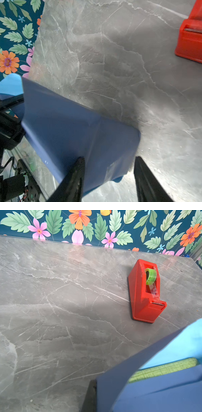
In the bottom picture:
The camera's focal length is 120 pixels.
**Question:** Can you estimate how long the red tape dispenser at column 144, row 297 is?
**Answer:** Physically, the red tape dispenser at column 144, row 297 is about 0.163 metres in length.

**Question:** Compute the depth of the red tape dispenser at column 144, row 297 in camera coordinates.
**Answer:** The image puts the red tape dispenser at column 144, row 297 at a depth of 0.287 metres.

